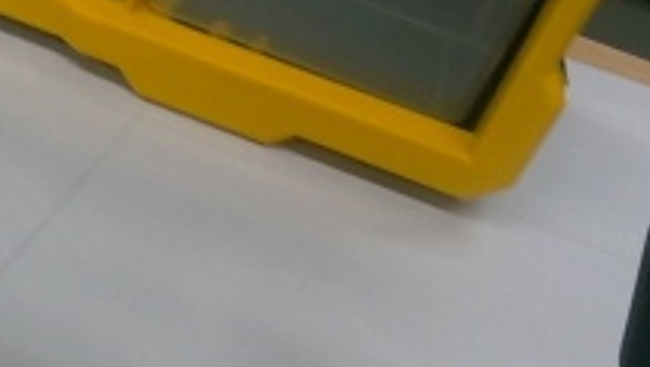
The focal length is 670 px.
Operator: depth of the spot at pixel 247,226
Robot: ~19.9 cm
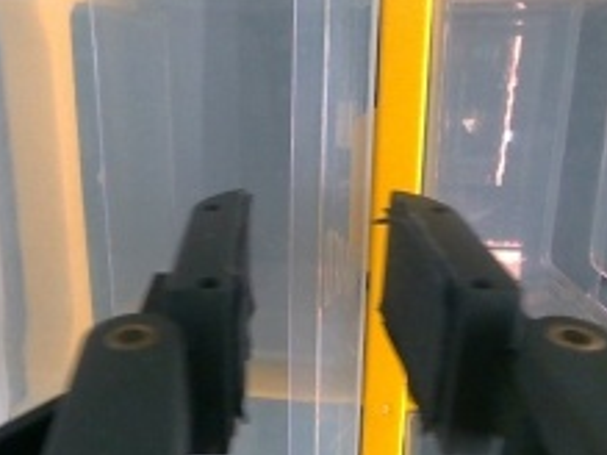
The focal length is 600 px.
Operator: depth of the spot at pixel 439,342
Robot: ~7.4 cm
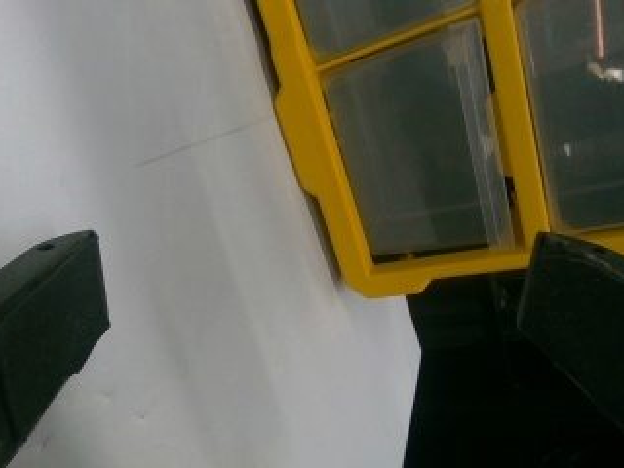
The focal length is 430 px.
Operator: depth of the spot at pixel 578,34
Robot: ~19.5 cm
